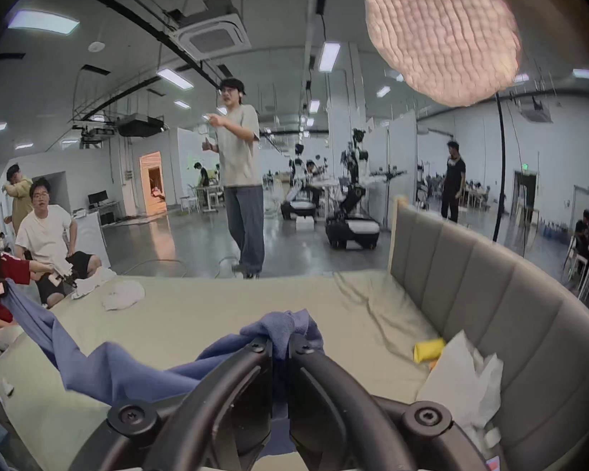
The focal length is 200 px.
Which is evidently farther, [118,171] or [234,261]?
[118,171]

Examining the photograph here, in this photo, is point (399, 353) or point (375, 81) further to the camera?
point (375, 81)

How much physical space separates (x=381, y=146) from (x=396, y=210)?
9.205 feet

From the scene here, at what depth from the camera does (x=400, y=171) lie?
2.173m

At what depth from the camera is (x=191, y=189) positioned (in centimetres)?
627.4

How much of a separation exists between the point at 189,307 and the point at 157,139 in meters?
7.528

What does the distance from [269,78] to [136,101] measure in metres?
4.452

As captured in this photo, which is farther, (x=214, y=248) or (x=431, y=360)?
(x=214, y=248)

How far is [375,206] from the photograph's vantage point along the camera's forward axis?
12.256ft

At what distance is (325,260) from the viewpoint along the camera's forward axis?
229.7 cm

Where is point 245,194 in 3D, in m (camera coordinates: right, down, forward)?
(-0.400, -0.342, 1.606)

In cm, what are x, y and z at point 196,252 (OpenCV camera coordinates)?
(-137.9, 22.5, 262.2)

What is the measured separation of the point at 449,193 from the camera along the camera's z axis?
9.924 feet

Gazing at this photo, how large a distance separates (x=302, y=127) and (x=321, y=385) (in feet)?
24.520

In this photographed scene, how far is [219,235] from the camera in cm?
338.0

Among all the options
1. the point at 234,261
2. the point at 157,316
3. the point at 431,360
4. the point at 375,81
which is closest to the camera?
the point at 431,360

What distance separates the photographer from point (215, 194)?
239.02 inches

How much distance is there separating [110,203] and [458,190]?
969.8 centimetres

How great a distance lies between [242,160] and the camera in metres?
1.521

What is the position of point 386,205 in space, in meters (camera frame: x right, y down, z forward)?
(1.560, -0.525, 3.200)

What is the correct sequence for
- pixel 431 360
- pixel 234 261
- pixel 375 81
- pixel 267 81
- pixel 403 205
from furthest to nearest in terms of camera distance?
pixel 267 81
pixel 375 81
pixel 234 261
pixel 403 205
pixel 431 360

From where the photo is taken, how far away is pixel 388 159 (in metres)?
2.876

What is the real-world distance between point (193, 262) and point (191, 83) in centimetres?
422.2
